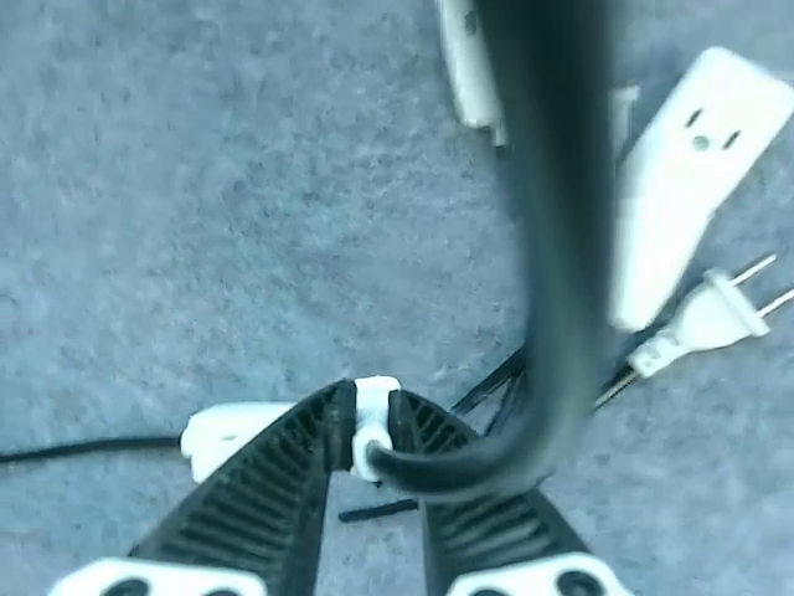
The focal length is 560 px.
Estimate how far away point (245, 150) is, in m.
0.211
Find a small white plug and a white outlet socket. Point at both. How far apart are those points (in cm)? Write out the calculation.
Small white plug: at (715, 317), depth ≈ 17.1 cm
White outlet socket: at (726, 111), depth ≈ 15.6 cm
Offset across the image ≈ 5.8 cm
Depth offset = 17.1 − 15.6 = 1.5 cm
Distance = √(offset across the image² + depth offset²) = √(5.8² + 1.5²) = 6.0 cm
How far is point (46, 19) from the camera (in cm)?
22.4
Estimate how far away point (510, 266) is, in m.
0.193
